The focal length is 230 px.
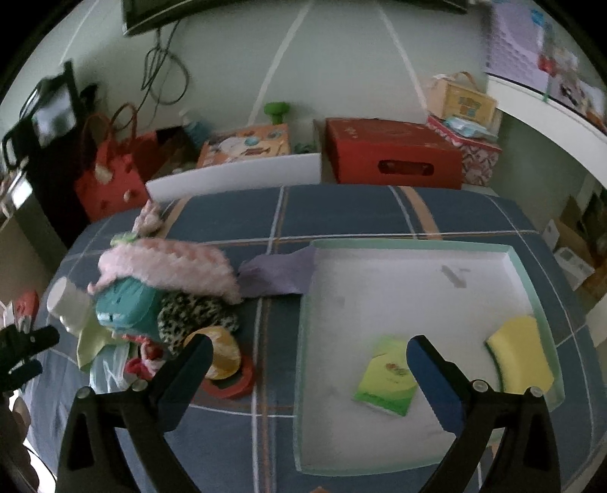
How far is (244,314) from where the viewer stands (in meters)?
0.240

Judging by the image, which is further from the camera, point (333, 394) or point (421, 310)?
point (421, 310)

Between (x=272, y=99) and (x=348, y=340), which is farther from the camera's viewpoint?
(x=272, y=99)

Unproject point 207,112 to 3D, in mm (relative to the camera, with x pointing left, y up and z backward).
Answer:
(314, 488, -567)

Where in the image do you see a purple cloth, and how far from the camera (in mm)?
[277, 273], 226 mm

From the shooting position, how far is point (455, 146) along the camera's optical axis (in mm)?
465

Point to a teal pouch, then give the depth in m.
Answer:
(125, 307), 0.154 m

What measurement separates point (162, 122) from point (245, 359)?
785 millimetres

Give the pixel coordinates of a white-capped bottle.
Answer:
(68, 303)

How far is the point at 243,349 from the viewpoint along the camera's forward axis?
21.4 centimetres

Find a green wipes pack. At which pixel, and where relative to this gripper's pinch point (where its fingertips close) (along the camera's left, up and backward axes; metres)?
[387, 379], offset (-0.063, -0.053, -0.034)

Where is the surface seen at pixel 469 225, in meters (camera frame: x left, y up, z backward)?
(-0.269, 0.071, -0.315)

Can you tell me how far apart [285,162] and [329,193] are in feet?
0.390

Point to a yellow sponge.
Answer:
(520,357)

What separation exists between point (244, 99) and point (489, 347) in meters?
0.801

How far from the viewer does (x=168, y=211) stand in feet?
1.280

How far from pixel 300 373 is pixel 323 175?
1.595 ft

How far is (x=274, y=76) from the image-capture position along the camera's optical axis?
0.504m

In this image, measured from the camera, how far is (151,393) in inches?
2.27

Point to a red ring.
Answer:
(231, 383)

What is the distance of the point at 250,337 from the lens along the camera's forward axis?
0.731ft

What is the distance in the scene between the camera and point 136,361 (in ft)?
0.602
